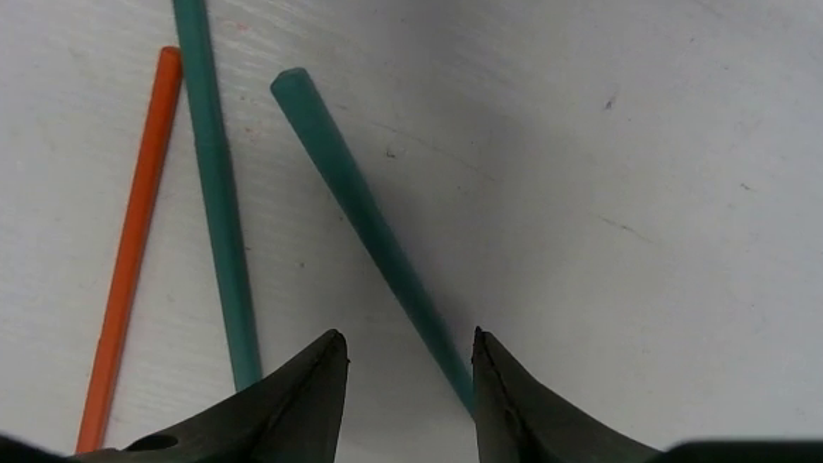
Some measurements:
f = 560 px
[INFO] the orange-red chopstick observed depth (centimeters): 11.3
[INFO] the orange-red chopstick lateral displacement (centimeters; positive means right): -4.8
